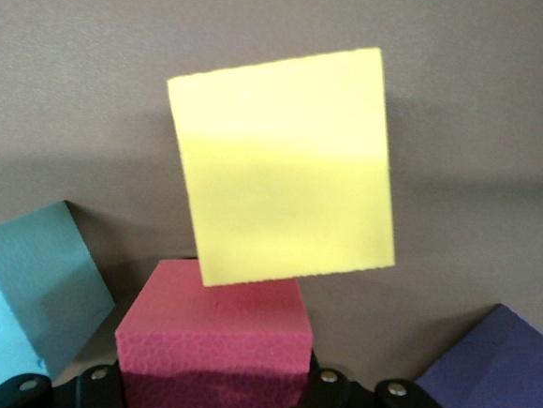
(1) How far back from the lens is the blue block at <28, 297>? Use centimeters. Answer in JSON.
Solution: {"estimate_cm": 12.9}
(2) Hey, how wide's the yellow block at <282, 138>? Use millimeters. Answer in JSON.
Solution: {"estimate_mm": 57}
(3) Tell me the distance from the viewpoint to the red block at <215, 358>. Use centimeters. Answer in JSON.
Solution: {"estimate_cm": 11.5}
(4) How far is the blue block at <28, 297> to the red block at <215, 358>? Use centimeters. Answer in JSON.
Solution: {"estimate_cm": 7.1}
